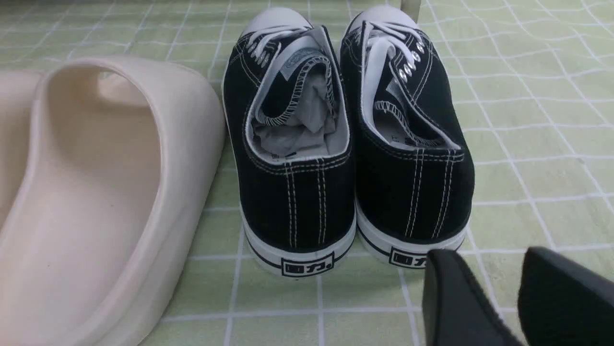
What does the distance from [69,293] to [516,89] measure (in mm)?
393

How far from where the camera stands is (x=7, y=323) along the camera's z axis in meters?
0.212

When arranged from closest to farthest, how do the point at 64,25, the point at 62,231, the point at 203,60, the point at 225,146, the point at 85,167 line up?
1. the point at 62,231
2. the point at 85,167
3. the point at 225,146
4. the point at 203,60
5. the point at 64,25

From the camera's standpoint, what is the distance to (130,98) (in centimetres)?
33.7

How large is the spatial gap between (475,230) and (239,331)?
0.532 ft

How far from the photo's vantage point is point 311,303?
0.245 meters

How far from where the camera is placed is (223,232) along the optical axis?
11.07 inches

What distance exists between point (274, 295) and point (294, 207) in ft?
0.205

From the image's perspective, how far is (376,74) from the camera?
0.840 ft

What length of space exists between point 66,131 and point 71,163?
2.1 cm

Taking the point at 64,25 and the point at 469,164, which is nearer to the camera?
the point at 469,164

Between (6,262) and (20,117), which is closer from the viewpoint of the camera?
(6,262)

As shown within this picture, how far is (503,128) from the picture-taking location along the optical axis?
364mm

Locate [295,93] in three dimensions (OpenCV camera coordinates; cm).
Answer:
(-0.7, -4.9, 26.1)

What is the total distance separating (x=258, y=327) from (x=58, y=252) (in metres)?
0.120

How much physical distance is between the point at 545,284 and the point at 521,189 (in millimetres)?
227

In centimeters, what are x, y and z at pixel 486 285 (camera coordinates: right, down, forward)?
(10.5, 6.4, 25.6)

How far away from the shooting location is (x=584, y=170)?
328mm

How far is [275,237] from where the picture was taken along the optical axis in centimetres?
23.3

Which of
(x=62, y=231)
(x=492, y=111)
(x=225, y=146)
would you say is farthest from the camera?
(x=492, y=111)

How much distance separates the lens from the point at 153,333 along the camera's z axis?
0.232m

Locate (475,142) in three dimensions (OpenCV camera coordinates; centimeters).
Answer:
(13.5, -2.8, 35.2)

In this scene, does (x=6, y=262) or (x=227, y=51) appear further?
(x=227, y=51)
